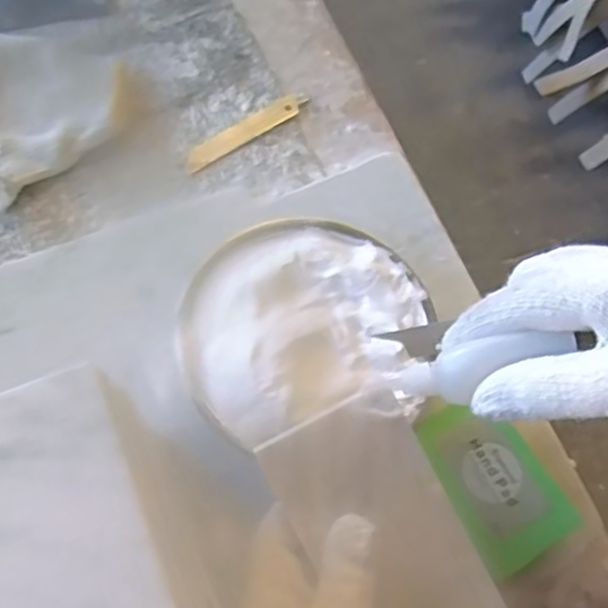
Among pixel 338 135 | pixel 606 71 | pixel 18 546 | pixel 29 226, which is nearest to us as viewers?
pixel 18 546

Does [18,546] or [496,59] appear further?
[496,59]

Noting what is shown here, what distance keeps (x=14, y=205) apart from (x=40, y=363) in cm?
11.9

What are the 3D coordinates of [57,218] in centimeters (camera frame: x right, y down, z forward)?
(-17.1, -5.9, 47.5)

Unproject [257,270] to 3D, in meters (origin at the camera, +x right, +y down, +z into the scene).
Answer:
(-0.028, -0.020, 0.410)

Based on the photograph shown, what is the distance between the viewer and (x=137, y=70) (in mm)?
511

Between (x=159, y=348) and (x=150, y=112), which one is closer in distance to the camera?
(x=159, y=348)

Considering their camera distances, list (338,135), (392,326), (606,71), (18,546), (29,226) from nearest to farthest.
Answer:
(18,546) → (392,326) → (29,226) → (338,135) → (606,71)

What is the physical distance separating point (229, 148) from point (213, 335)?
0.537 feet

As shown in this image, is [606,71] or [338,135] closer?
[338,135]

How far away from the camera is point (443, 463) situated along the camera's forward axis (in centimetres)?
39.1

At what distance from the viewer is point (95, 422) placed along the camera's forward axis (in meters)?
0.242

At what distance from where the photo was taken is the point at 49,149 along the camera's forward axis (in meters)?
0.485

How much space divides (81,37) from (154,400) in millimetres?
285

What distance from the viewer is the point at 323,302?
410 mm

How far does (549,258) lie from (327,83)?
0.872 feet

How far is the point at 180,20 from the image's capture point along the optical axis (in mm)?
538

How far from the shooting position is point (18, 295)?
43.9 cm

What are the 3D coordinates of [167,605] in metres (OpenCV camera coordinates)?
(-0.044, 0.098, 0.223)

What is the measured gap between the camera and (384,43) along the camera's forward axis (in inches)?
55.07

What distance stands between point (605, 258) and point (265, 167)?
0.260m

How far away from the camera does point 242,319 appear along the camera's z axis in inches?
15.71

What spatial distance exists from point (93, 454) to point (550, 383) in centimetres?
19.7
